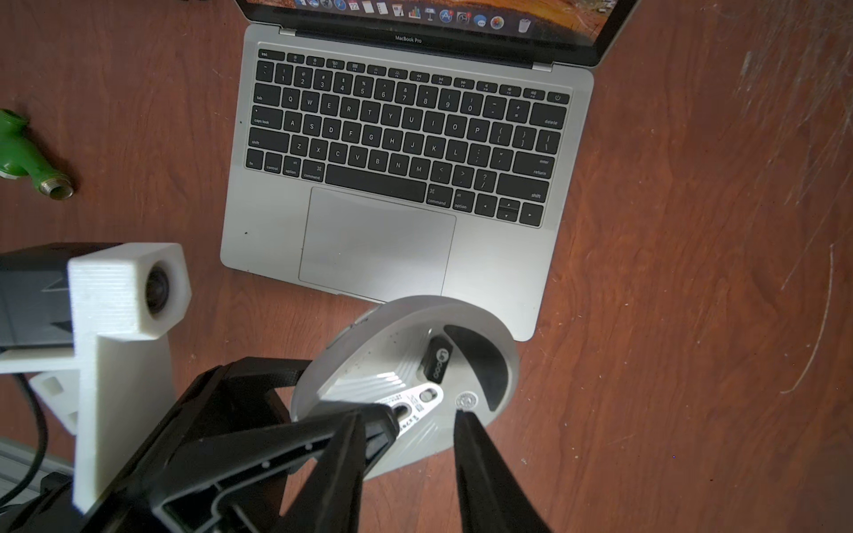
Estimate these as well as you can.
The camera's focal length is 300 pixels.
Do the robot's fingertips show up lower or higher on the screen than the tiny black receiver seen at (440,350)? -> lower
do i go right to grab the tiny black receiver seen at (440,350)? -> yep
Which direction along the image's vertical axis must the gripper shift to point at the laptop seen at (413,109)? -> up
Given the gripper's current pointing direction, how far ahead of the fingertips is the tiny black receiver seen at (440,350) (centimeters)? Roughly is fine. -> 4 cm
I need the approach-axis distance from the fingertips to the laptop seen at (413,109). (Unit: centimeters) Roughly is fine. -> 23 cm
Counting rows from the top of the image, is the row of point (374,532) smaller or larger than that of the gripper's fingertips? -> larger
